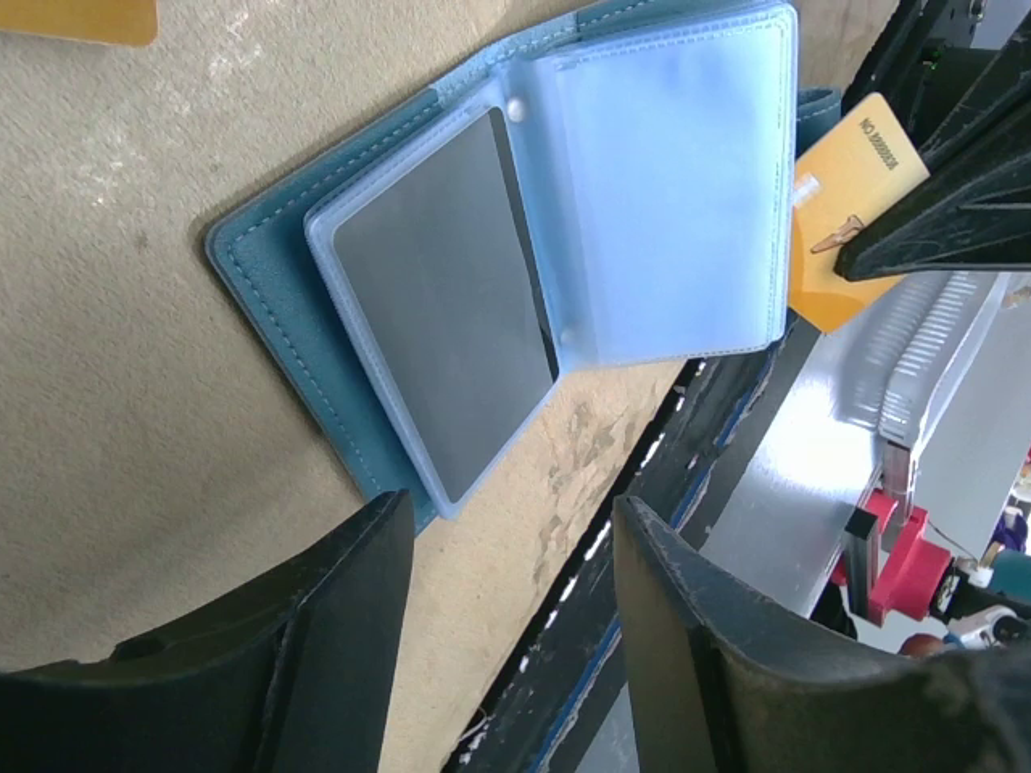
Is the card holder near (558, 242) less than 0.2 meters in width? Reply YES or NO.
Answer:
YES.
Given the orange-gold card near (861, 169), is the card holder near (558, 242) left or right of it in the image?
Answer:
left
